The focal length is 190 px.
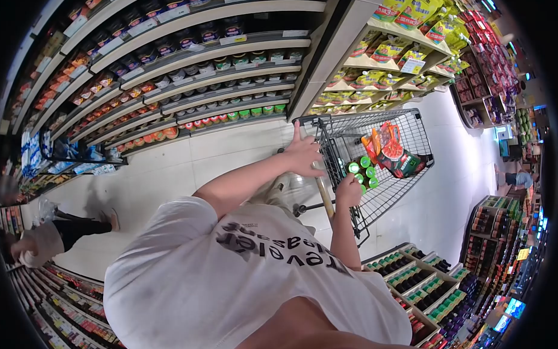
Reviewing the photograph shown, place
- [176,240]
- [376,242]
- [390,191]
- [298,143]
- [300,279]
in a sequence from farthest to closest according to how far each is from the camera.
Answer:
[376,242] → [390,191] → [298,143] → [300,279] → [176,240]

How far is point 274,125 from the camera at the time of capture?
4.668 ft

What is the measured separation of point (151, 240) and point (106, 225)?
2536mm

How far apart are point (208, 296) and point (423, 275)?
165.9 cm

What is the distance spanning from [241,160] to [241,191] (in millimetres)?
1034

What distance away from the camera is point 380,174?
1085 mm

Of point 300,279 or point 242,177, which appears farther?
point 242,177

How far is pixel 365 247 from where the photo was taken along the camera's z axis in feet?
5.182

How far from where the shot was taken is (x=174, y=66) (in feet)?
1.684

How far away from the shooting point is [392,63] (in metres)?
0.633

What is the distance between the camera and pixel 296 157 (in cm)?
52.6

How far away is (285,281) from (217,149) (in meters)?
1.338

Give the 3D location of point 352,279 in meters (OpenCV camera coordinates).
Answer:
(0.124, 0.174, 0.254)

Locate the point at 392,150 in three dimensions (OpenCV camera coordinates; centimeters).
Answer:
(68.4, -14.7, 95.4)

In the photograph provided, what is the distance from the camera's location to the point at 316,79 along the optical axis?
757 mm

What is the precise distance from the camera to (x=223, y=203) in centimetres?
36.8

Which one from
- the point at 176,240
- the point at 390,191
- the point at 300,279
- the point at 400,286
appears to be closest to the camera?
the point at 176,240

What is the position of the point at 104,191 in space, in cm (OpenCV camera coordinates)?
(-181.0, 17.8, 126.8)

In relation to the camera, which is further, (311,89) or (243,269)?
(311,89)

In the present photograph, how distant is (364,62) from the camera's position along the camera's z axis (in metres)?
0.632

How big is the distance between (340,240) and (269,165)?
0.303 m

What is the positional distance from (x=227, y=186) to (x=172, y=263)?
0.254m

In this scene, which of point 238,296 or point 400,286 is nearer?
point 238,296
